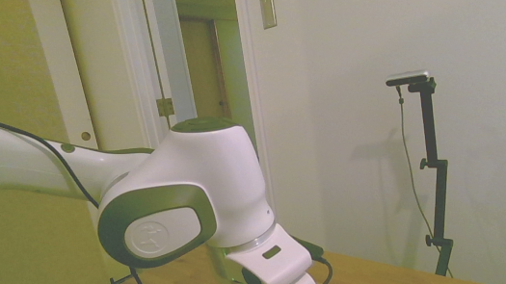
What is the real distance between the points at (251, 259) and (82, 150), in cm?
23.1
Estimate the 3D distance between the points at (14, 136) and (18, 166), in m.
0.031
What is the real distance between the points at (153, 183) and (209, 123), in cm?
8.0
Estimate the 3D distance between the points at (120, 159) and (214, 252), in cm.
15.7
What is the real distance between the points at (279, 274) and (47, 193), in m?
0.274
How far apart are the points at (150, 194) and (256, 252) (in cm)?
12.9
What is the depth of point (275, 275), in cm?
39.0
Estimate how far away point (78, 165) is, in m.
0.429
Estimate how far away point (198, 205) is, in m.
0.365
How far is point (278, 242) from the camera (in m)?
0.427
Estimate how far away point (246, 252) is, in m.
0.415
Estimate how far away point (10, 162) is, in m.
0.388
